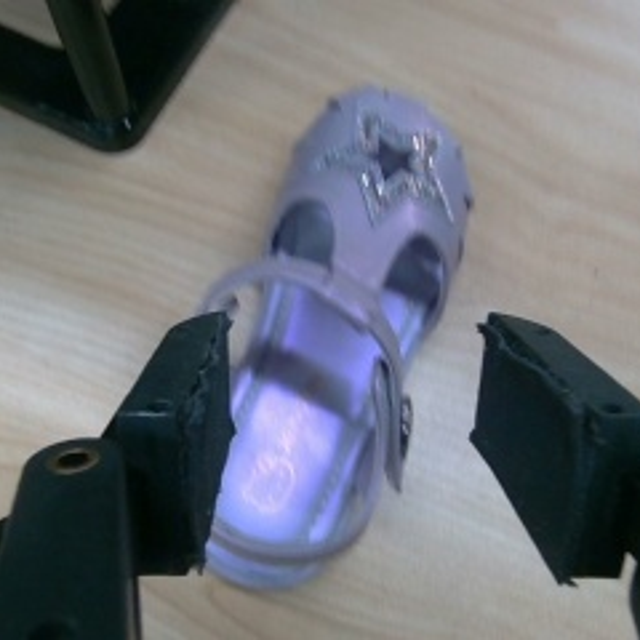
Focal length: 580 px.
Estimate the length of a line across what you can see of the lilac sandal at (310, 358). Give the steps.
Real size ≈ 16.8 cm
Endpoints: (251, 584), (382, 92)
Apparent size = √((382 - 251)² + (584 - 92)²) = 509 px
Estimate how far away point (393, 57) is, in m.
0.26
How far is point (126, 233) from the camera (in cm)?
22.2
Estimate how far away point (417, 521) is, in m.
0.20
